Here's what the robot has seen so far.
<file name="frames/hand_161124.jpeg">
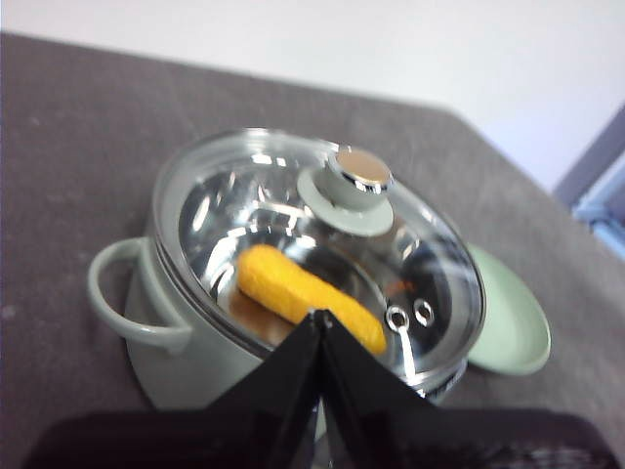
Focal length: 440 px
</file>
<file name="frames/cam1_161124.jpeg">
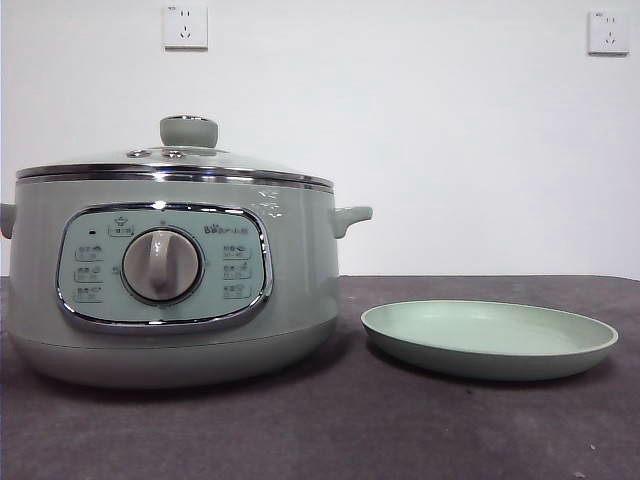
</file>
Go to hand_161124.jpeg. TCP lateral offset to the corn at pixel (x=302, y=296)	13 millimetres to the left
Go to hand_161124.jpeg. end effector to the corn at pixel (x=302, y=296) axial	186 millimetres
